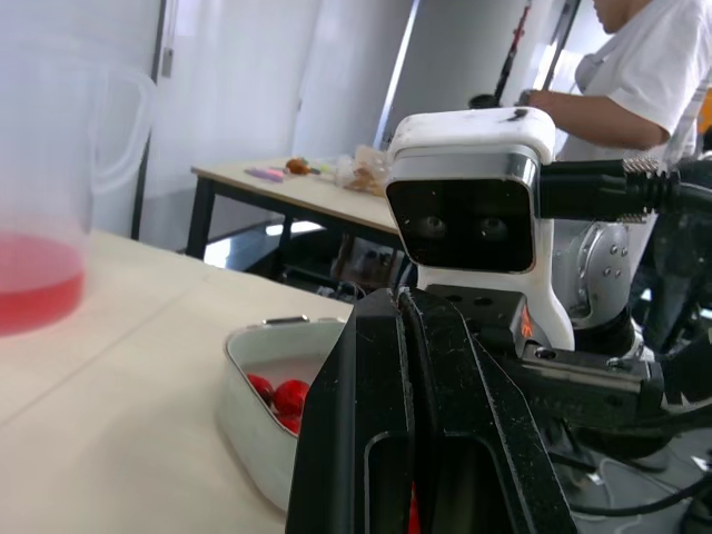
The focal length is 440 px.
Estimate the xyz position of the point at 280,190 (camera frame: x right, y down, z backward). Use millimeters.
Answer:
(-210, -213, -1209)

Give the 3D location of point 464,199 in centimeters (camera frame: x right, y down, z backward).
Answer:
(2.9, -1.9, -12.0)

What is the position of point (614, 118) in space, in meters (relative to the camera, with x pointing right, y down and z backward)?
(0.526, -0.305, -0.883)

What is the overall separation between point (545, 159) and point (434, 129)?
3.1 cm

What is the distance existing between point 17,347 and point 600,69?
1127 millimetres

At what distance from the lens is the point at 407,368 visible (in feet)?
0.21

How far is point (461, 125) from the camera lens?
121 millimetres

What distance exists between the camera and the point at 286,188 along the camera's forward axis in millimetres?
1257

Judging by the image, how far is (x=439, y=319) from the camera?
7.3cm

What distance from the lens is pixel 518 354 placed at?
0.13 m

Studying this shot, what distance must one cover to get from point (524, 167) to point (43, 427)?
0.37 metres

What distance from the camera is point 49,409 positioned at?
0.33 metres

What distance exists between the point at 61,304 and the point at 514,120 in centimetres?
47.3

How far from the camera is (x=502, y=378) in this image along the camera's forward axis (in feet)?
0.21

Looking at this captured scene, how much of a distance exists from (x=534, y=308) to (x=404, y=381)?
9.7 centimetres

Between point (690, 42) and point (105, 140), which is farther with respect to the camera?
point (690, 42)

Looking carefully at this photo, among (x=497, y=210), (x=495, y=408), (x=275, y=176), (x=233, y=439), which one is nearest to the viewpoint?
(x=495, y=408)

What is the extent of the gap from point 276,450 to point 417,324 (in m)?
0.25

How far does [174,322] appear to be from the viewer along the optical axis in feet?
1.63

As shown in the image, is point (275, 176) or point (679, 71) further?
point (275, 176)

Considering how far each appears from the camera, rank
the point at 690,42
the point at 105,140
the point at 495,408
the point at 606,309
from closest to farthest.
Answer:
the point at 495,408, the point at 606,309, the point at 105,140, the point at 690,42

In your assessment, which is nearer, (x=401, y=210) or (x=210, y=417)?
(x=401, y=210)

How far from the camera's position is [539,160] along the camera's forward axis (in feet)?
0.37
